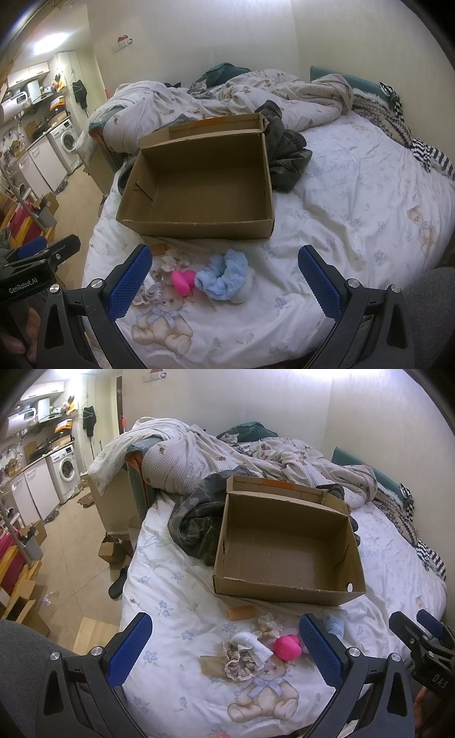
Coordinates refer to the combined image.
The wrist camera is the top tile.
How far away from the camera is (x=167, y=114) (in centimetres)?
64.2

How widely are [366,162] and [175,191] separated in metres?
0.581

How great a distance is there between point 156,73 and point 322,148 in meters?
1.682

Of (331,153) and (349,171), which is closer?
(349,171)

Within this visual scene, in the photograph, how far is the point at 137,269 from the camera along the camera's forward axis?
3.39 inches

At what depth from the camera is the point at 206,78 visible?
49.59 inches

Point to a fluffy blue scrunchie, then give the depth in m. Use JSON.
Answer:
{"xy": [223, 277], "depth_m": 0.242}

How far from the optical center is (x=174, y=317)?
0.226 meters

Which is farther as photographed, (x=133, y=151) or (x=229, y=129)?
(x=133, y=151)

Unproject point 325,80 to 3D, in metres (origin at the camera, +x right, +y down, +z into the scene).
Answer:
(0.530, -0.626, 0.669)

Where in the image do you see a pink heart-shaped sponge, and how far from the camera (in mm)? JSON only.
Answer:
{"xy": [183, 281], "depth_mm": 244}

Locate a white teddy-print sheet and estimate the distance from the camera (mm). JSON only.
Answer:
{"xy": [355, 213], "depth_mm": 302}

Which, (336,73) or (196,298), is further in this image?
(336,73)

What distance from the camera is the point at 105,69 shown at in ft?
3.731

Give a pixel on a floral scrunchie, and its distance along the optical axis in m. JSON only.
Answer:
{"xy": [173, 261], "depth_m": 0.282}

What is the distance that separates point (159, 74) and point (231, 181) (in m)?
1.644

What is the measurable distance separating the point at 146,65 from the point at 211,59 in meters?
0.644

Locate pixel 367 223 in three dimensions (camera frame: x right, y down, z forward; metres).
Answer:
(0.292, 0.057, 0.272)

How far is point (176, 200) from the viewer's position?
1.326 feet

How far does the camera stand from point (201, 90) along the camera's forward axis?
1.105m

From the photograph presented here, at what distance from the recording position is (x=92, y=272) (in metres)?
0.288
